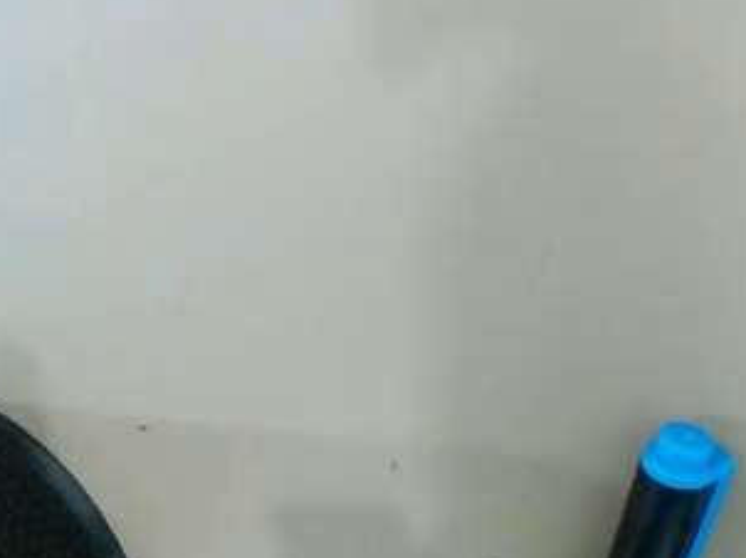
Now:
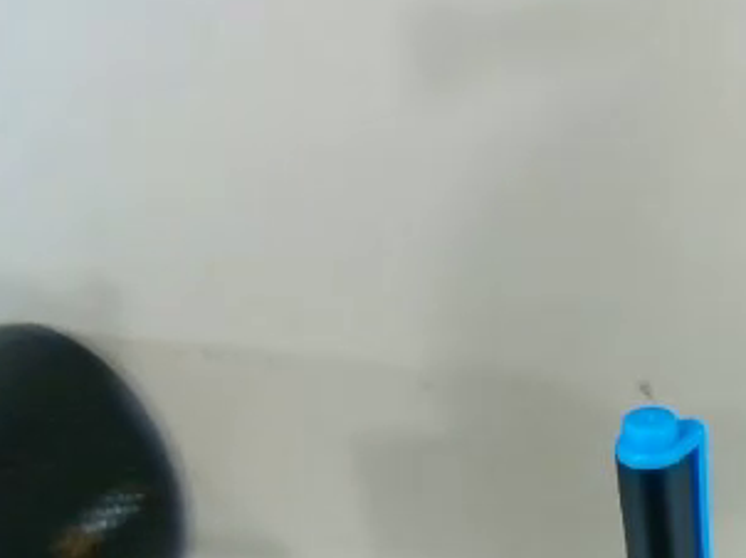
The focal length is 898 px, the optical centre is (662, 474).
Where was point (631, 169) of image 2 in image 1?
[654, 188]
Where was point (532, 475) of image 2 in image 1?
out of view
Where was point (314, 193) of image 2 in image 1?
[239, 232]
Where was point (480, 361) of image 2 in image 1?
[467, 437]
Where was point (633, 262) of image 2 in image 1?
[661, 312]
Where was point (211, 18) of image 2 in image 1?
[91, 14]
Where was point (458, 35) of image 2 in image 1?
[406, 13]
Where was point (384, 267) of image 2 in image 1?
[335, 323]
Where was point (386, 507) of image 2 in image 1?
out of view
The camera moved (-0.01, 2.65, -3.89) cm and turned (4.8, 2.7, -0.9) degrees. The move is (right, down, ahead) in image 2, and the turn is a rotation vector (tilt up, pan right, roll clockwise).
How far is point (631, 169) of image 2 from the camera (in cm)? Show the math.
Same point in image 1: (654, 188)
Lens distortion: too large to triangulate
Estimated depth ≈ 15.0 cm
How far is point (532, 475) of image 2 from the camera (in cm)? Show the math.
Same point in image 1: out of view, so can't triangulate
Estimated depth ≈ 18.0 cm
